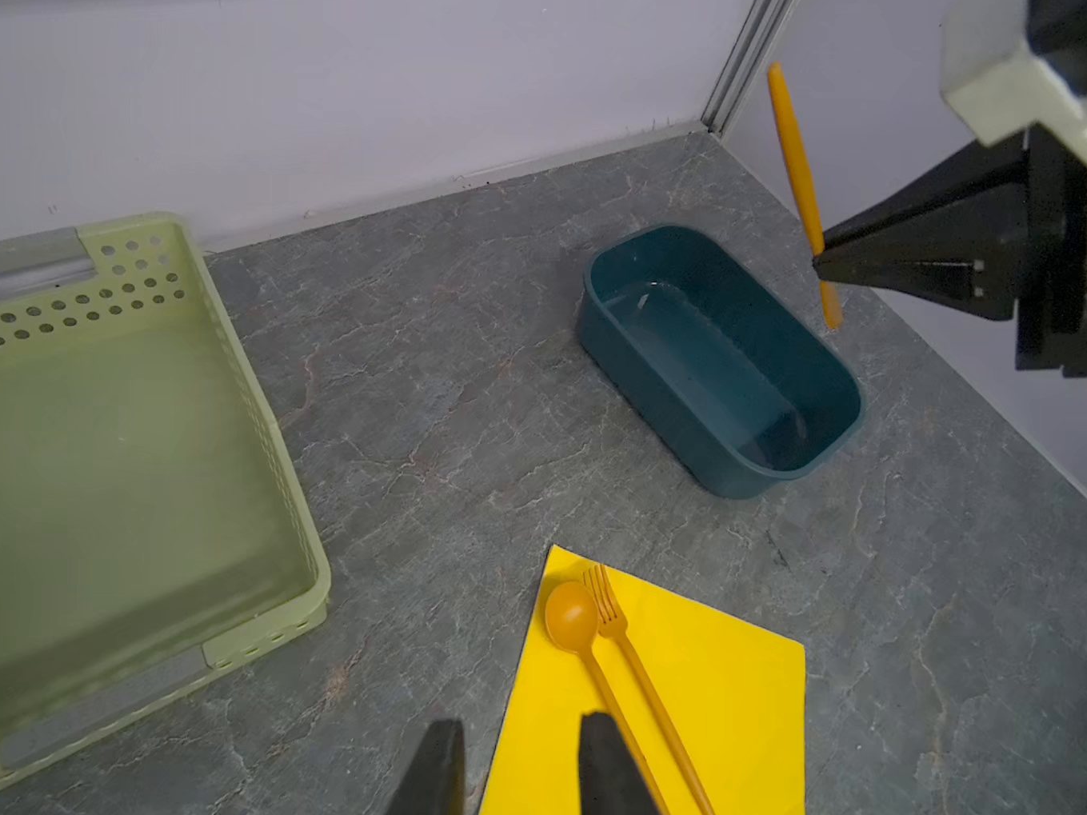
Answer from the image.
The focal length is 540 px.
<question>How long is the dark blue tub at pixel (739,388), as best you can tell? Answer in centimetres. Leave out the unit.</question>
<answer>25.4</answer>
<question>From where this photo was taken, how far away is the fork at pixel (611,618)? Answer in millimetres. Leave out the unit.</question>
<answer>386</answer>
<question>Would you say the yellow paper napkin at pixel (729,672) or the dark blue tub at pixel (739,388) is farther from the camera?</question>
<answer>dark blue tub</answer>
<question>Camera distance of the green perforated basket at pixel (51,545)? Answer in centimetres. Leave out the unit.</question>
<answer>34.0</answer>
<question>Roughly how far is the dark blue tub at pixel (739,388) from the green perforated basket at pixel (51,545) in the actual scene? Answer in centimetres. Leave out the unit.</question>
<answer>55.0</answer>
